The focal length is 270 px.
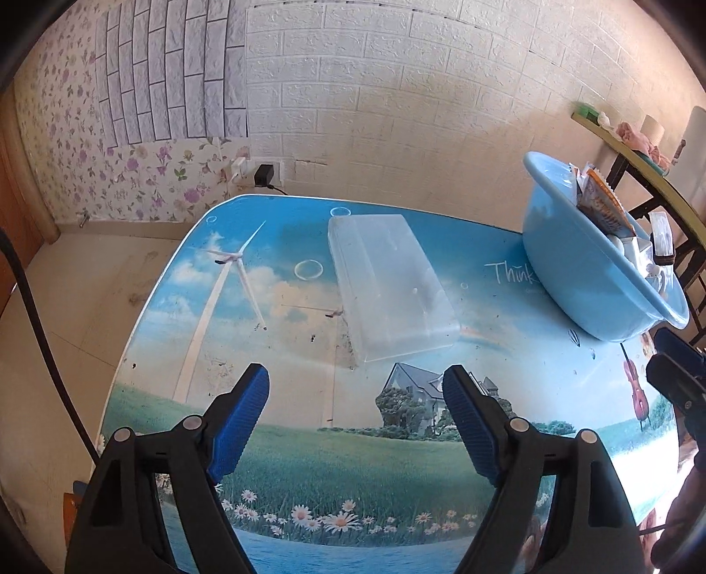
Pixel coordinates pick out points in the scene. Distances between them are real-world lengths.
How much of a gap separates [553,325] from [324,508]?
225mm

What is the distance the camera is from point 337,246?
0.174 meters

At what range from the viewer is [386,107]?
0.556 m

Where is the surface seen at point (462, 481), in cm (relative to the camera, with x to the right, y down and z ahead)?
(5.9, 10.1, 11.3)

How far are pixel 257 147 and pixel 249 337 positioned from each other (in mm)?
712

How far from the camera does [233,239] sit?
21.3cm

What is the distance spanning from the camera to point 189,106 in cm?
53.7

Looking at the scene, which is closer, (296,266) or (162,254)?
(296,266)

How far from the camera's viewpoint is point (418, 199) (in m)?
0.762

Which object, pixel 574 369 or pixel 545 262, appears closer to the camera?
pixel 574 369

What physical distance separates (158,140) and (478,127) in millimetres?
981

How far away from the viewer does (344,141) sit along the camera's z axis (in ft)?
2.103

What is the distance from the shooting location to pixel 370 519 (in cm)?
9.9

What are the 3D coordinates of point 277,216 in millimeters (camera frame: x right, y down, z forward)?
(-72, -74, 239)

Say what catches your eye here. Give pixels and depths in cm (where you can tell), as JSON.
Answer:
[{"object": "black plug", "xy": [264, 175], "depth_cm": 67.6}, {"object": "table", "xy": [287, 450], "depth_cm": 11.8}, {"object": "clear lidded plastic box", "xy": [388, 282]}]

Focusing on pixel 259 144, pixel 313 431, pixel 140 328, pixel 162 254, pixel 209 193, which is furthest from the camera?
pixel 162 254

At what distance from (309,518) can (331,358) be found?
92 millimetres

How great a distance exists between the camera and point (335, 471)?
0.114 meters
